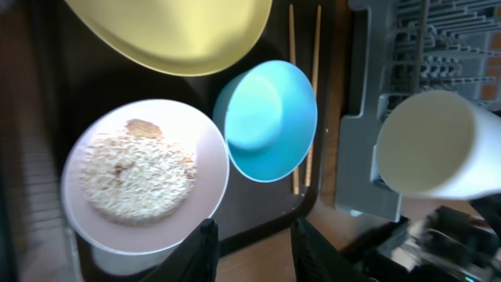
> If the black tray at (92, 81) were slid straight up to the top edge of the photo, would it still be in the right half?
no
> If the black tray at (92, 81) were pushed to the right in the image, would it end up nearer the photo's centre?
yes
